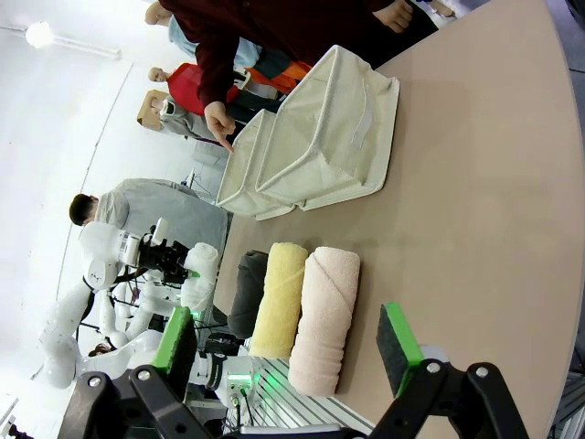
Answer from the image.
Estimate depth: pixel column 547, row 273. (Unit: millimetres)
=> Approx. 233 millimetres
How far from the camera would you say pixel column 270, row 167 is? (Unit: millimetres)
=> Approx. 708 millimetres
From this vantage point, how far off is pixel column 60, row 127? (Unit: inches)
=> Approx. 151.9 inches
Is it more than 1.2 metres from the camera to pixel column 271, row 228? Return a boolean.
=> False
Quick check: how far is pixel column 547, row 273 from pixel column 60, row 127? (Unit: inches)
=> Approx. 210.4 inches
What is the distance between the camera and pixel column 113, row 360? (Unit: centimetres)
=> Approx. 84.7 centimetres
